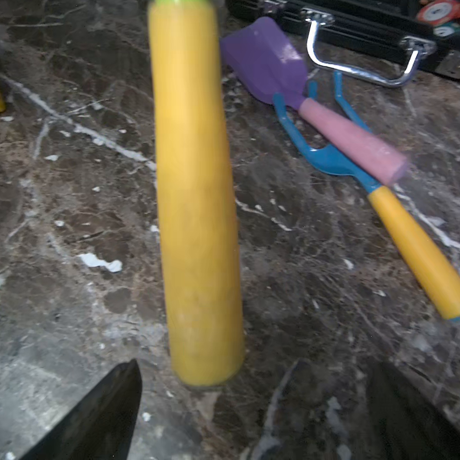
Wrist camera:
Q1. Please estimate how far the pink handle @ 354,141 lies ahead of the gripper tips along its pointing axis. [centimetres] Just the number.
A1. 17

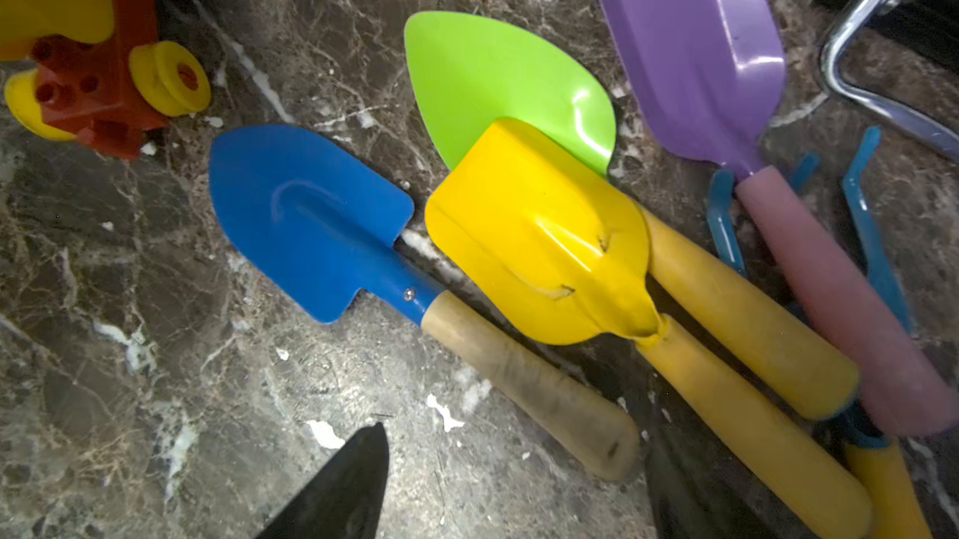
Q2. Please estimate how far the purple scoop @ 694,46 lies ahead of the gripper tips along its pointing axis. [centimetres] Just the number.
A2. 12

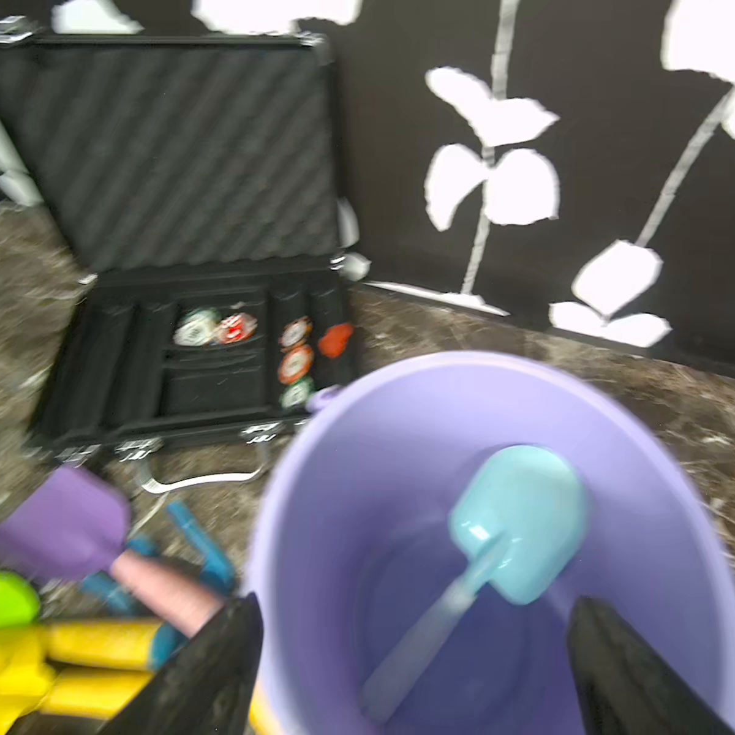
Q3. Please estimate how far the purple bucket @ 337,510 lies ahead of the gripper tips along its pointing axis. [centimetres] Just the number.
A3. 13

